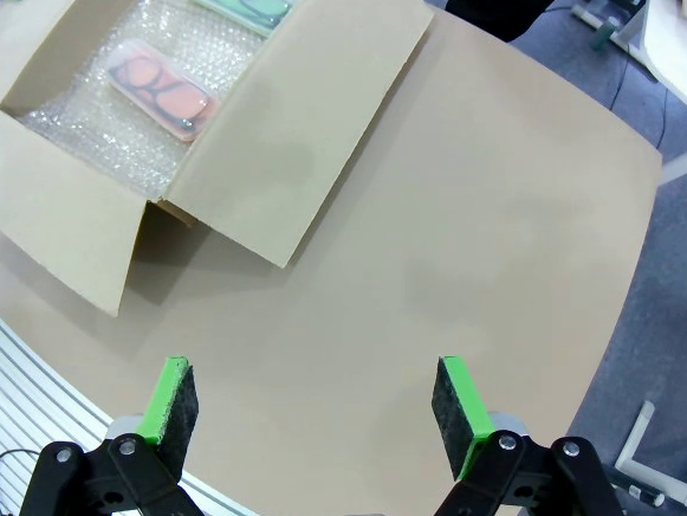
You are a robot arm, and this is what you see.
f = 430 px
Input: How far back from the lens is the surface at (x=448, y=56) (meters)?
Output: Approx. 0.453 meters.
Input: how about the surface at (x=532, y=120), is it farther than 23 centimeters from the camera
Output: Yes.
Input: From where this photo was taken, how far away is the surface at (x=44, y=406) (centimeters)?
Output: Approx. 38.6 centimeters.
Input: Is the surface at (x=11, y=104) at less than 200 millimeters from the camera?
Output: No.
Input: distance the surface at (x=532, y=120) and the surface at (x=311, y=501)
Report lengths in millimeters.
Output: Approx. 474 millimeters.
